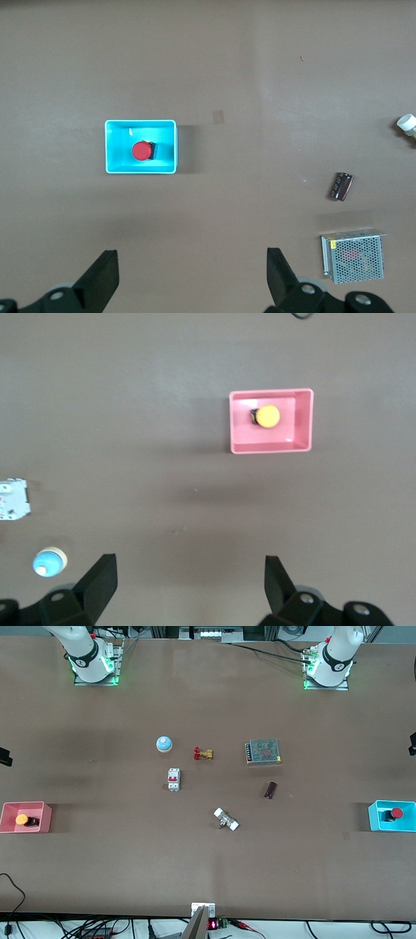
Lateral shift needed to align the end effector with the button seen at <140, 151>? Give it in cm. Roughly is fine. left: 13 cm
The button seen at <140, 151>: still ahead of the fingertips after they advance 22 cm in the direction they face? yes
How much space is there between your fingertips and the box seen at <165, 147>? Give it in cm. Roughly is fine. 44 cm
